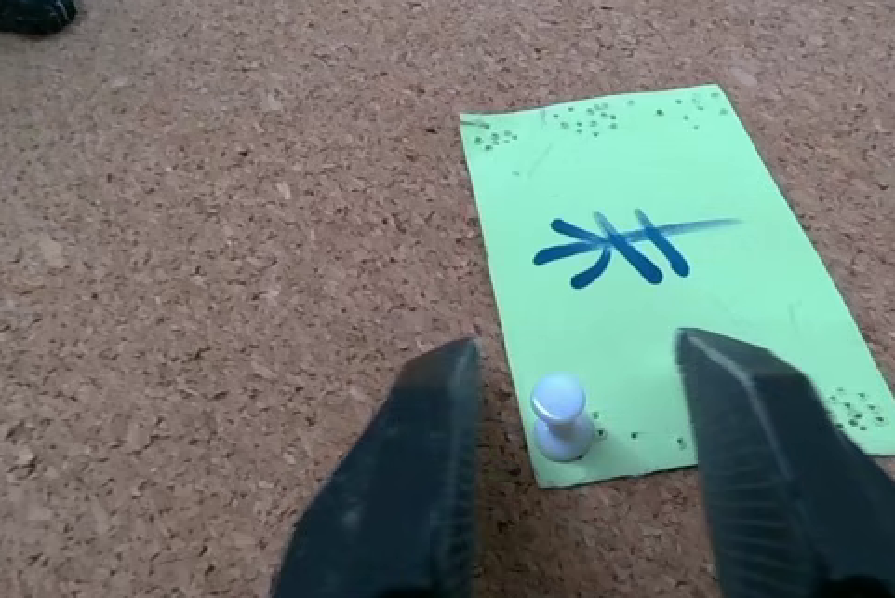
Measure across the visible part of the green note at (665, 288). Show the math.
Real size ≈ 5.3 cm
Edges: (502, 322), (817, 257)
Size in the image = √((817 - 502)² + (322 - 257)²) = 322 px
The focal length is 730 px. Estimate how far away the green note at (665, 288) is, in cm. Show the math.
Depth = focal length · real size / size in the image = 730 · 5.3 / 322 = 12.0 cm
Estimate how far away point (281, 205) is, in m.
0.130
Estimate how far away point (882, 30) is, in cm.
15.6
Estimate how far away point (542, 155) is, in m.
0.135
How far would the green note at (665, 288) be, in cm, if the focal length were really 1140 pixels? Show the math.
Depth = focal length · real size / size in the image = 1140 · 5.3 / 322 = 18.8 cm
